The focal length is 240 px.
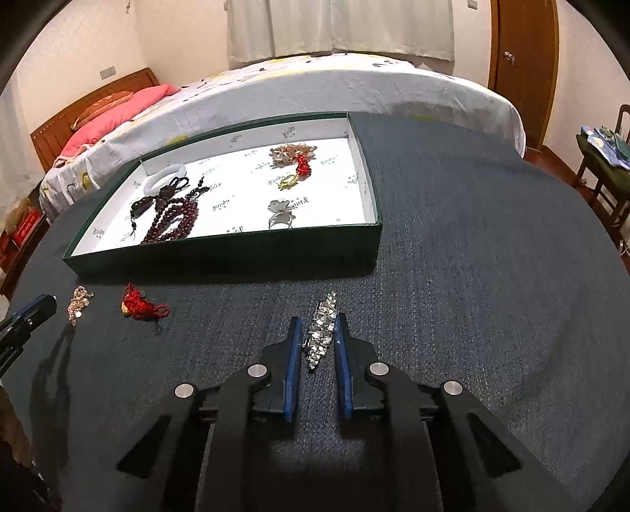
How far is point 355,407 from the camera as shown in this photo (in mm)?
65

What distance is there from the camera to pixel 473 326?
11.7 cm

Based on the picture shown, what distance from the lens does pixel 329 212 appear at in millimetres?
187

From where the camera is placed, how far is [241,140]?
279mm

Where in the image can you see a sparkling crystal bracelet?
(322, 329)

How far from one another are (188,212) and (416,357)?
8.57 inches

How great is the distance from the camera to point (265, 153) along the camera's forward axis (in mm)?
270

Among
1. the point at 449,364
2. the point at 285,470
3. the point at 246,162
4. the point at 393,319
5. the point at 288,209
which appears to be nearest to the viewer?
the point at 285,470

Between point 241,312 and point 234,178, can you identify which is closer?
point 241,312

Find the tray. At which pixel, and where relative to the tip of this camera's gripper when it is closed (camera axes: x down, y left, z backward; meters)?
(221, 252), offset (-0.044, 0.062, -0.013)

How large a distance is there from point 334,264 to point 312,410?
8.7cm

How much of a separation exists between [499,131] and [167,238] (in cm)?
64.1

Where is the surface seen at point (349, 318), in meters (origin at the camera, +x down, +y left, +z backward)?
(0.030, -0.017, -0.132)

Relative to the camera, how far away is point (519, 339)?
4.11 inches

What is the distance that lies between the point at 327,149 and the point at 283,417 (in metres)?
0.268

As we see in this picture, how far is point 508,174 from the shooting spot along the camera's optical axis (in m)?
0.215

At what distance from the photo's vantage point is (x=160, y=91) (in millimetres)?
1007

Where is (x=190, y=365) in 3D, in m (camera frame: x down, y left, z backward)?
(0.060, 0.076, -0.120)
